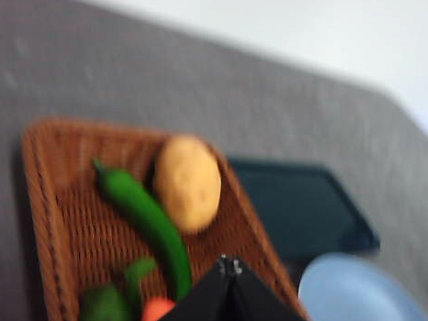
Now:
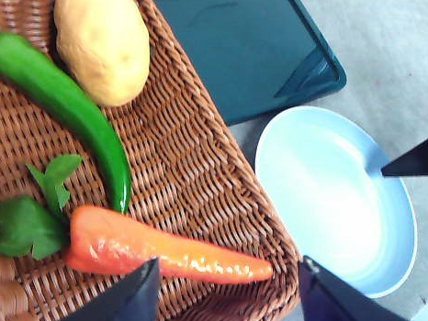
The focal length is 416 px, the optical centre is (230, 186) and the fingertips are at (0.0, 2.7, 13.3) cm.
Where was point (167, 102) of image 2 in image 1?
[229, 234]
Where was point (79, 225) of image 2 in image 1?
[149, 312]
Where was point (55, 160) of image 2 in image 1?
[135, 261]
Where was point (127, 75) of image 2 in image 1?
[201, 209]
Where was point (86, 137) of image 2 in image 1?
[161, 249]
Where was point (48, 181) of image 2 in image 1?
[130, 275]
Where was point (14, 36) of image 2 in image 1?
[124, 173]
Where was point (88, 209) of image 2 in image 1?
[158, 300]
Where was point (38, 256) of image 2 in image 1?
out of view
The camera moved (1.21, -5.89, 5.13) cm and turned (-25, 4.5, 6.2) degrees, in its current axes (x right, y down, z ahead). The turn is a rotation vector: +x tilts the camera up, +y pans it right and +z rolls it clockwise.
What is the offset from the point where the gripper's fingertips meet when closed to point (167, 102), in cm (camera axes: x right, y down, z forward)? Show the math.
In image 1: (229, 234)
Lens distortion: small
Corrected for the turn = (229, 234) rotated by (25, -4.5, -6.2) degrees = (190, 49)
Shift in y = 49 - 102 = -53 px
Pixels from centre = 49 - 186 = -137 px
Depth = (focal length * move down - pixels from centre * move ahead) / shift = (416 * (-5.89) - (-137) * 5.13) / (-53) = (-2450.24 - (-702.81)) / (-53) = -1747.43 / (-53) = 33.0 cm
Right of the camera = (x - centre x) * depth / focal length = (167 - 230) * 33.0 / 416 = -5.0 cm
Down from the camera = (y - centre y) * depth / focal length = (102 - 186) * 33.0 / 416 = -6.7 cm
From the fingertips = (right, down, depth) - fingertips = (-5.0, -6.7, 33.0) - (0.0, 2.7, 13.3) = (-5.0, -9.4, 19.7) cm
Between the fingers? no
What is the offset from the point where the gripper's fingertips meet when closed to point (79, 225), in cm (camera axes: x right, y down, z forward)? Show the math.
In image 1: (149, 312)
Lens distortion: small
Corrected for the turn = (149, 312) rotated by (25, -4.5, -6.2) degrees = (122, 137)
Shift in y = 137 - 225 = -88 px
Pixels from centre = 137 - 186 = -49 px
Depth = (focal length * move down - pixels from centre * move ahead) / shift = (416 * (-5.89) - (-49) * 5.13) / (-88) = (-2450.24 - (-251.37)) / (-88) = -2198.87 / (-88) = 25.0 cm
Right of the camera = (x - centre x) * depth / focal length = (79 - 230) * 25.0 / 416 = -9.1 cm
Down from the camera = (y - centre y) * depth / focal length = (225 - 186) * 25.0 / 416 = 2.3 cm
From the fingertips = (right, down, depth) - fingertips = (-9.1, 2.3, 25.0) - (0.0, 2.7, 13.3) = (-9.1, -0.4, 11.7) cm
Between the fingers? no
